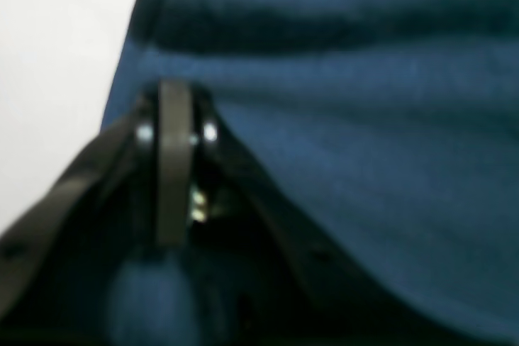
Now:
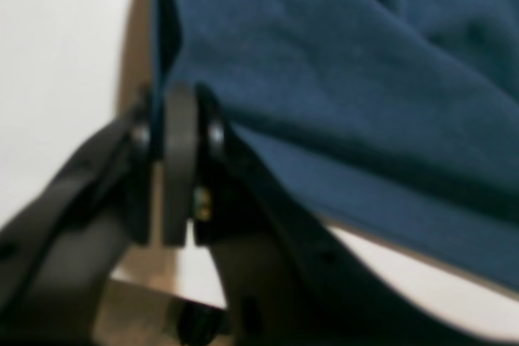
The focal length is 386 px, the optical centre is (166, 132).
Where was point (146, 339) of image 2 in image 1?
out of view
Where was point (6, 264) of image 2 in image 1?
on the gripper
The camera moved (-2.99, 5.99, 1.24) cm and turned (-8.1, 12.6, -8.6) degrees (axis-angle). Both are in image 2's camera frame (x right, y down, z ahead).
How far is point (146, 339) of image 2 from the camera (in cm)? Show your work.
Match in image 1: out of view, so can't triangulate
Estimated depth: about 73.0 cm
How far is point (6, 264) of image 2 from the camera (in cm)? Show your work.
Match in image 1: it moves with the camera, so can't triangulate
Estimated depth: about 5.9 cm
